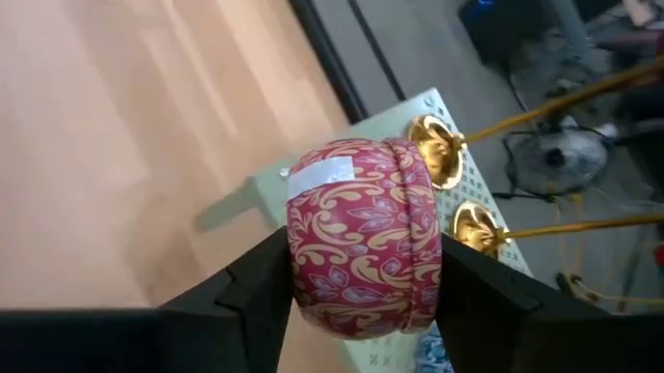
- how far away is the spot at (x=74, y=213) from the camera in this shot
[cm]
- 25.4 centimetres.
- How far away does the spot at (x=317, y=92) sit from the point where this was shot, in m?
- 0.419 metres.
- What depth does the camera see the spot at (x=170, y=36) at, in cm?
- 33.0 centimetres.
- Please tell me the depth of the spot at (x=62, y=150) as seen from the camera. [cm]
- 25.9 centimetres.
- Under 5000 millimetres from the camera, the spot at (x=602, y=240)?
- Yes.
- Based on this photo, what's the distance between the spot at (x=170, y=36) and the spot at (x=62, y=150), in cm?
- 14.8 centimetres.
